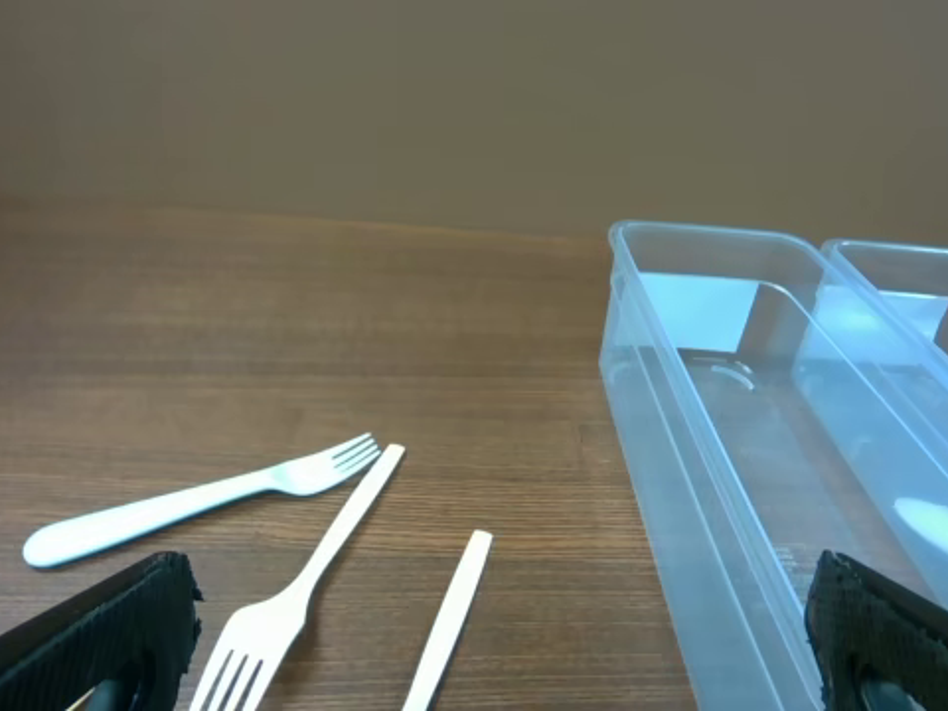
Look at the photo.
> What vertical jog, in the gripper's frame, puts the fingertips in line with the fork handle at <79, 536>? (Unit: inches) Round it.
5 inches down
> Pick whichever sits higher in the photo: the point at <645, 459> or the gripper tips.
The point at <645, 459>
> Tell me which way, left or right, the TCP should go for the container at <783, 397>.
Right
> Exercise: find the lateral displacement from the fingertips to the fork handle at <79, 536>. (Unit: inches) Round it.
7 inches to the left
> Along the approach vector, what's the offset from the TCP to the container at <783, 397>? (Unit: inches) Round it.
12 inches
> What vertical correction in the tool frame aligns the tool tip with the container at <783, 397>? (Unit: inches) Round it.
6 inches down
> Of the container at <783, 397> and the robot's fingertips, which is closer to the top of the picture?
The container at <783, 397>
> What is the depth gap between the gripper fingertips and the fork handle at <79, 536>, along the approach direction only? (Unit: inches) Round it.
6 inches
